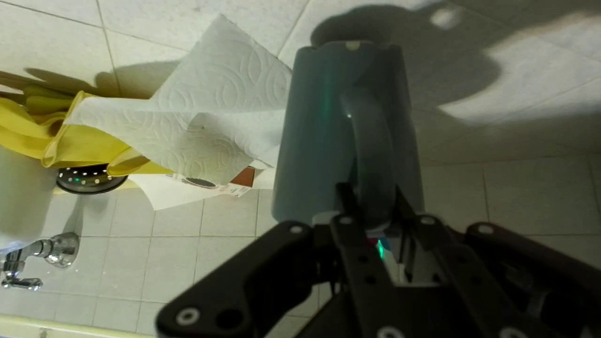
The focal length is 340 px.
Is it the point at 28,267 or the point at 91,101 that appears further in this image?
the point at 28,267

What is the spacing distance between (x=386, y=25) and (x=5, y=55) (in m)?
0.276

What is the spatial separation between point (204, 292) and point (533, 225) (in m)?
0.439

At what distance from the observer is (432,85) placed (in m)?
0.272

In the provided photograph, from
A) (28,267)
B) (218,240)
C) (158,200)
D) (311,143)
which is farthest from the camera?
(28,267)

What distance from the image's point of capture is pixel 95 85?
294 millimetres

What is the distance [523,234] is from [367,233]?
35.5 cm

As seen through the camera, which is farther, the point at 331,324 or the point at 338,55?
the point at 338,55

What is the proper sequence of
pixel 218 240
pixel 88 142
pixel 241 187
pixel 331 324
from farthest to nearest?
pixel 218 240 > pixel 241 187 > pixel 88 142 > pixel 331 324

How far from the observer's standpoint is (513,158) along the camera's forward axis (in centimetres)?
42.9

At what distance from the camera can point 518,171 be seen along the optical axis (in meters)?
0.432

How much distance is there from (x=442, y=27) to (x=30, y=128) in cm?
31.7

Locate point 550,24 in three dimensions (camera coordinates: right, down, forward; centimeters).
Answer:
(14.5, -8.6, 20.2)

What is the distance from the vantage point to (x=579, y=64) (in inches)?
9.36

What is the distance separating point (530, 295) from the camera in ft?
0.347

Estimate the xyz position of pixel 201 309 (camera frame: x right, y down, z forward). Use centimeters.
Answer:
(-2.5, 3.4, 8.4)

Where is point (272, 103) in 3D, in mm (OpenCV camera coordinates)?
(-24, -54, 273)

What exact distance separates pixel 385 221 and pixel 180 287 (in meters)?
0.532

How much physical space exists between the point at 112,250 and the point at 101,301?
9.4 centimetres

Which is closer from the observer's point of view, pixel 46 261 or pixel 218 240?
pixel 218 240

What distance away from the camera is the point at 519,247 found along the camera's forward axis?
0.361 feet

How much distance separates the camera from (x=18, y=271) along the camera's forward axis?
628mm

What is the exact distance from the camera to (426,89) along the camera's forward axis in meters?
0.279
